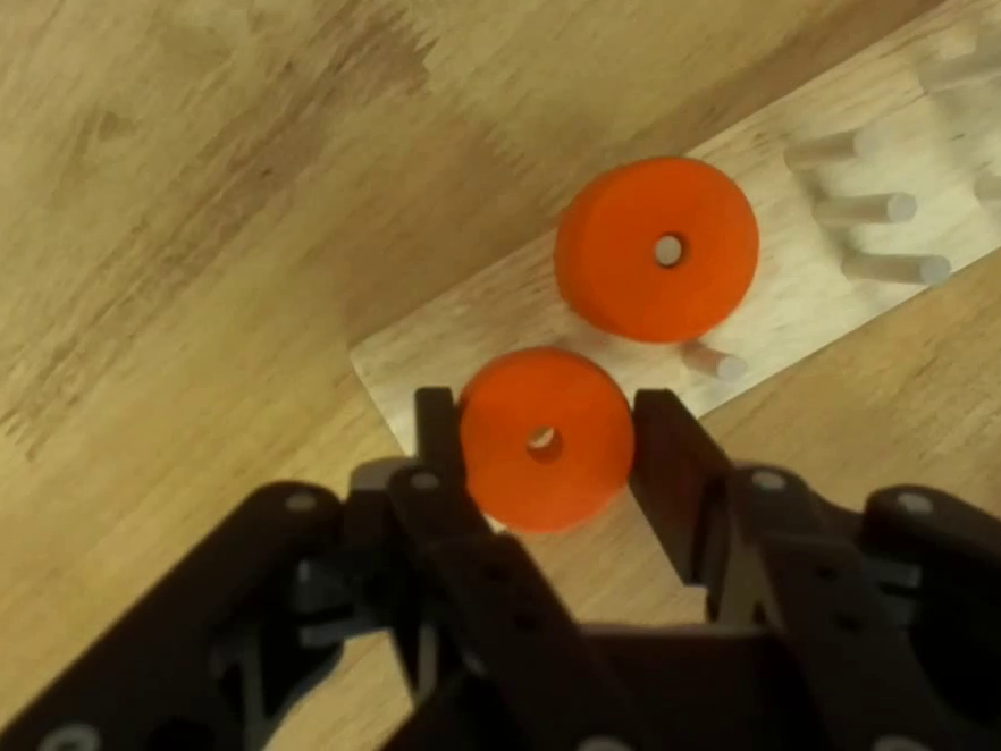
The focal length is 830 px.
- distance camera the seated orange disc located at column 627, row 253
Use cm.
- 16.0 cm.
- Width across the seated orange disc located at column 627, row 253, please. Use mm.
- 38 mm.
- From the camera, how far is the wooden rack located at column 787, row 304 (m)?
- 0.193 m.
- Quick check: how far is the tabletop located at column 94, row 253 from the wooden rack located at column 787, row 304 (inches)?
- 6.3 in.
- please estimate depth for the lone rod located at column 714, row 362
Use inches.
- 7.1 in.
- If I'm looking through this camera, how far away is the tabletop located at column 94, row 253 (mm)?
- 193 mm.
